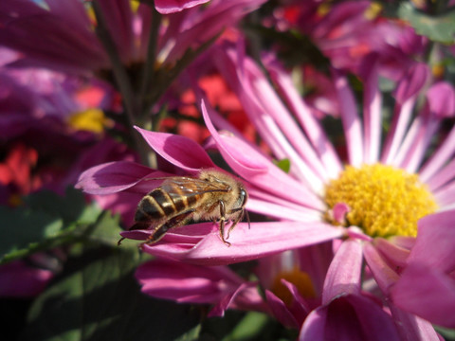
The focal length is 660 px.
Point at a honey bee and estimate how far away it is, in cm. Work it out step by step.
Location: (191, 204)
Endpoints: (135, 215), (246, 193)
Span in the image = √((246 - 135)² + (215 - 193)²) = 113 px
True span ≈ 1.2 cm
Depth = focal length · true span / span in the image = 660 · 1.2 / 113 = 7.0 cm
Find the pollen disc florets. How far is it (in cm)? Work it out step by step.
Location: (380, 200)
Endpoints: (325, 188), (435, 209)
Span in the image = √((435 - 325)² + (209 - 188)²) = 112 px
True span ≈ 1.5 cm
Depth = focal length · true span / span in the image = 660 · 1.5 / 112 = 8.8 cm
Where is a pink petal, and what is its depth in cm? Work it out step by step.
Location: (245, 242)
Endpoints: (145, 250), (342, 231)
Span in the image = √((342 - 145)² + (250 - 231)²) = 198 px
True span ≈ 2.0 cm
Depth = focal length · true span / span in the image = 660 · 2.0 / 198 = 6.7 cm
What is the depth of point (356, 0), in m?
0.12
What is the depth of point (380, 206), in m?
0.09
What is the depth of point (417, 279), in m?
0.06
